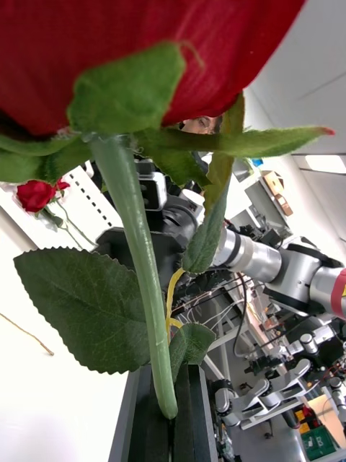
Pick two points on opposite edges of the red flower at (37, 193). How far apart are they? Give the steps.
Real size ≈ 7.9 cm
Endpoints: (21, 202), (52, 186)
Size in the image = √((52 - 21)² + (202 - 186)²) = 35 px
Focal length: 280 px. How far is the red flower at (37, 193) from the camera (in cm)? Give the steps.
Distance = focal length × real size / size in the image = 280 × 7.9 / 35 = 63.2 cm
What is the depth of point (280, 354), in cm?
226.2
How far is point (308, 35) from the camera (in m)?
2.990
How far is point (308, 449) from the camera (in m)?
3.416
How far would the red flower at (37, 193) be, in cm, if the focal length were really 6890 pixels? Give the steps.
Distance = focal length × real size / size in the image = 6890 × 7.9 / 35 = 1555.2 cm
